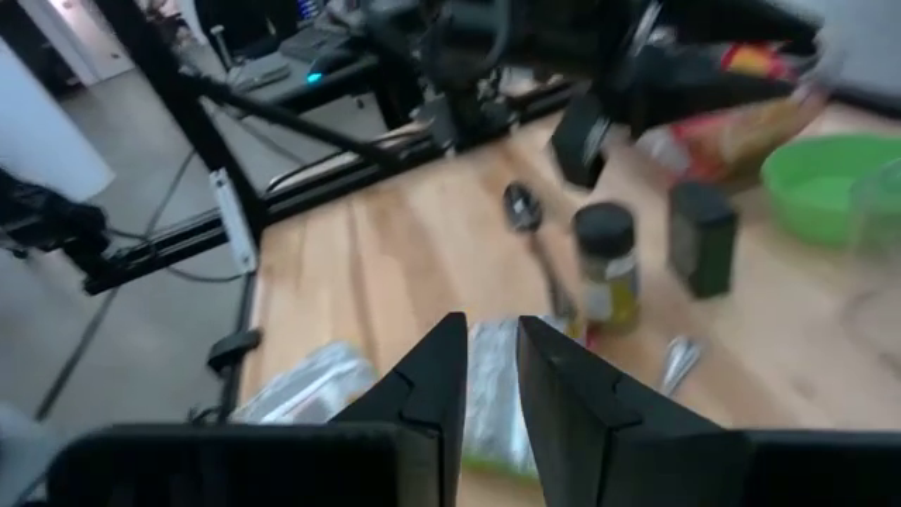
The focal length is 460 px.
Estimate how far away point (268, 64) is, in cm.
138.9
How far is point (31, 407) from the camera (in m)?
2.064
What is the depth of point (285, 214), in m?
0.703
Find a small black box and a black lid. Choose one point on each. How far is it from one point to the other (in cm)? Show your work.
Small black box: pixel (701, 233), depth ~ 33.1 cm
Black lid: pixel (601, 220), depth ~ 32.3 cm
Gap in the image plane ~ 7.6 cm
Depth gap = 33.1 - 32.3 = 0.8 cm
Straight-line distance = sqrt(gap in the image plane**2 + depth gap**2) = sqrt(7.6**2 + 0.8**2) = 7.6 cm
